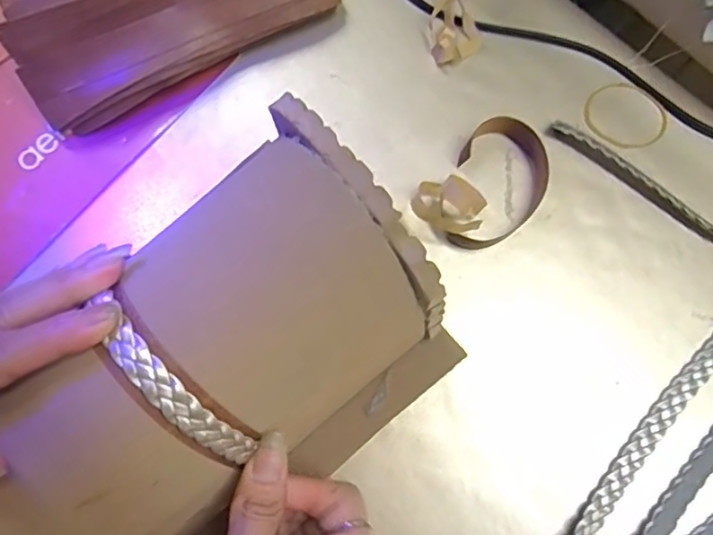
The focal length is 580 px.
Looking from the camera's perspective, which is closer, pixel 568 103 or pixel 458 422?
pixel 458 422

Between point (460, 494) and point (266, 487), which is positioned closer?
point (266, 487)

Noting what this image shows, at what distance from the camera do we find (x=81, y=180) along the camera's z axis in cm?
34.1

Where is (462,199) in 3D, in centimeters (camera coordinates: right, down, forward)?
(6.0, -3.8, 32.6)

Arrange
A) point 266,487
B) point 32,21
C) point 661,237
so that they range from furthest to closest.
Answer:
point 661,237, point 32,21, point 266,487

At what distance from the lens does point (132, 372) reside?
20.4 cm

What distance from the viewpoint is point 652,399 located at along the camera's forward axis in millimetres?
316

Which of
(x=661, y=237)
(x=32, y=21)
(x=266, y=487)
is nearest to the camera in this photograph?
(x=266, y=487)

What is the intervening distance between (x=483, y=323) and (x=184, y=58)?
22.8 centimetres

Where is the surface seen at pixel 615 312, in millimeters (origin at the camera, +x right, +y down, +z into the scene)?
(147, 26, 329)

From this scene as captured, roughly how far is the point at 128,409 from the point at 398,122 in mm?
225

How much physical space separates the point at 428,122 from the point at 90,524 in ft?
0.883

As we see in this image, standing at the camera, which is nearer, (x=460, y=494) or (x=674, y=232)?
(x=460, y=494)

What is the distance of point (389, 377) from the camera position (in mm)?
308

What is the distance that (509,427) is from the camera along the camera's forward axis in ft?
1.035

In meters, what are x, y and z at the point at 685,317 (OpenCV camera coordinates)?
(0.186, 0.028, 0.328)

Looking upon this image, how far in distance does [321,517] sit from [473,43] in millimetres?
284

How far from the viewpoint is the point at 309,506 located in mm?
257

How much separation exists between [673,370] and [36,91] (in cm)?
38.4

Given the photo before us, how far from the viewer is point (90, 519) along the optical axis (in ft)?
0.694

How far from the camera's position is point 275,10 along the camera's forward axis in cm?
33.8

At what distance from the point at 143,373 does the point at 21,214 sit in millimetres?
188

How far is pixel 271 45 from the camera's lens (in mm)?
358
